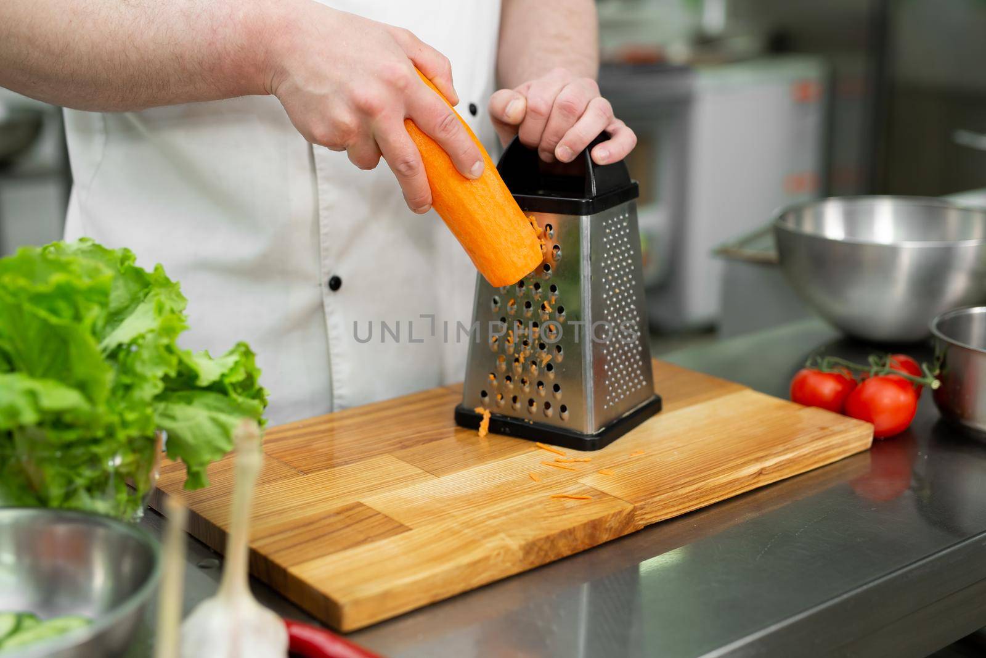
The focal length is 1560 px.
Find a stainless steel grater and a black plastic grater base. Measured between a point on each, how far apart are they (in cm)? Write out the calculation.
Stainless steel grater: pixel (565, 312), depth: about 111.1 cm
Black plastic grater base: pixel (558, 432), depth: about 110.5 cm
Offset across the image: about 8.5 cm
Depth offset = 111.1 - 110.5 = 0.6 cm
Straight-line distance = sqrt(offset across the image^2 + depth offset^2) = sqrt(8.5^2 + 0.6^2) = 8.5 cm
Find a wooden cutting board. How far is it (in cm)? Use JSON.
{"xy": [482, 495], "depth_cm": 101.7}
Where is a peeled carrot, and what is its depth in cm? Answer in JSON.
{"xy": [479, 211], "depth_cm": 106.5}
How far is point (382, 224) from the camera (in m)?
1.27
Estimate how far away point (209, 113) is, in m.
1.20
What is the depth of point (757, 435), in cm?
112.2
